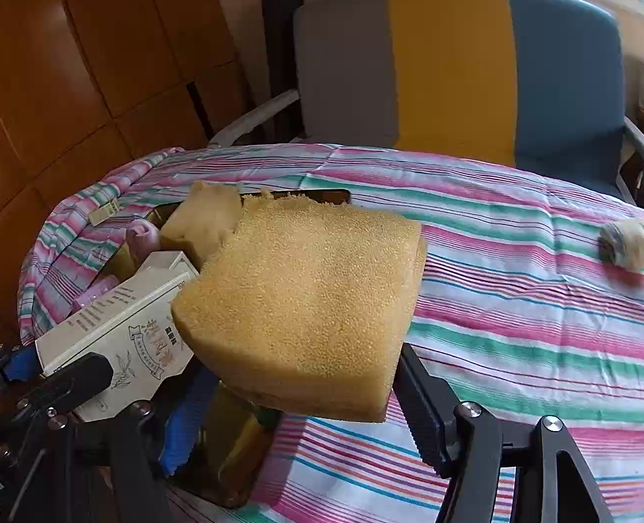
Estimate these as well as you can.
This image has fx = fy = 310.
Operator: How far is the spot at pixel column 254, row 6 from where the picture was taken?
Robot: around 1022 mm
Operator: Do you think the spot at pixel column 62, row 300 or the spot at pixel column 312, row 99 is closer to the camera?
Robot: the spot at pixel column 62, row 300
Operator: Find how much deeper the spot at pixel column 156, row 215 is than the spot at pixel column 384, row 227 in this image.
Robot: around 246 mm
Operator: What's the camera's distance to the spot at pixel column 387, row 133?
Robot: around 911 mm
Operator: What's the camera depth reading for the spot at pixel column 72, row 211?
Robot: around 509 mm
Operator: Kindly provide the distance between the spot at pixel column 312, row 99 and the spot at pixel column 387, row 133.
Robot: around 301 mm
